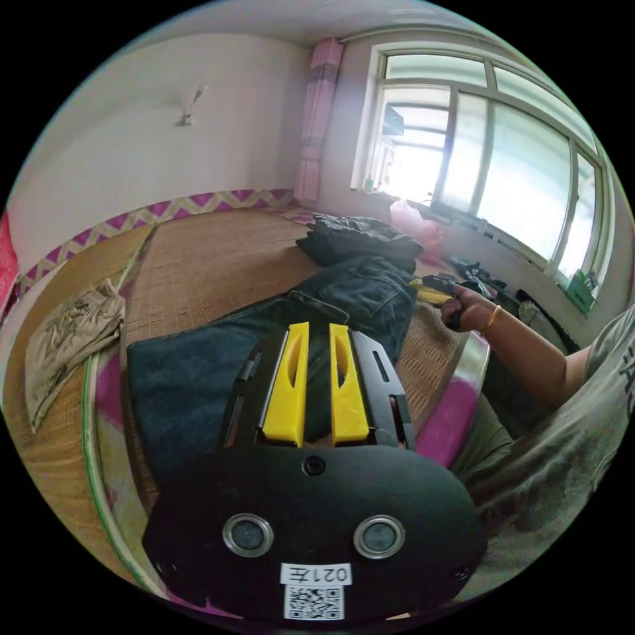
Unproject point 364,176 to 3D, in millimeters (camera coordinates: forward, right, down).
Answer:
(1328, 385, -1303)

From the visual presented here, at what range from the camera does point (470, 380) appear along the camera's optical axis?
28.9cm

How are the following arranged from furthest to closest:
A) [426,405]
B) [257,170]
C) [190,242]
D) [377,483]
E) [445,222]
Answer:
[257,170]
[445,222]
[190,242]
[426,405]
[377,483]

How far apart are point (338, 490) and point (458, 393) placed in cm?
33.7

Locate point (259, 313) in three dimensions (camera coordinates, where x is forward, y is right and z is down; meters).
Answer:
(0.322, -0.110, -0.019)

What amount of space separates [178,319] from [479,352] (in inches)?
27.67

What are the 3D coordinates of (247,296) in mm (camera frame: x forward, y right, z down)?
(439, -182, -68)

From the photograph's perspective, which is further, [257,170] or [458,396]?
[257,170]

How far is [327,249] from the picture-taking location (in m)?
0.622

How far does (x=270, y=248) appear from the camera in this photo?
2.362 feet

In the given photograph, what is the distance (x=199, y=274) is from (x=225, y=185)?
5.152ft

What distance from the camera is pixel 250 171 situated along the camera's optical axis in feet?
4.647

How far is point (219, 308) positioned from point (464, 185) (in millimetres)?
1631

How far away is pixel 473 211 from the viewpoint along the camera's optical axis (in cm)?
90.3

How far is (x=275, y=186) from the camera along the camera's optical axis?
1.665 metres

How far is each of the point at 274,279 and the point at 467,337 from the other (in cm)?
54.7

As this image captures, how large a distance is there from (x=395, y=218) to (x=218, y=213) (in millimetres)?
1459

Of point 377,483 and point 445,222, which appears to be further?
point 445,222

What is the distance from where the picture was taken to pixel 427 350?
336mm

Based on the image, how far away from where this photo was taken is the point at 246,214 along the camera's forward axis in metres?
1.291

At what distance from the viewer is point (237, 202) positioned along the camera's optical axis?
153.7 cm

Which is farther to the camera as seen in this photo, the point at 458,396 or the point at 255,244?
the point at 255,244

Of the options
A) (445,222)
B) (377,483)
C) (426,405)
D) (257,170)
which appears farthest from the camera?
(257,170)
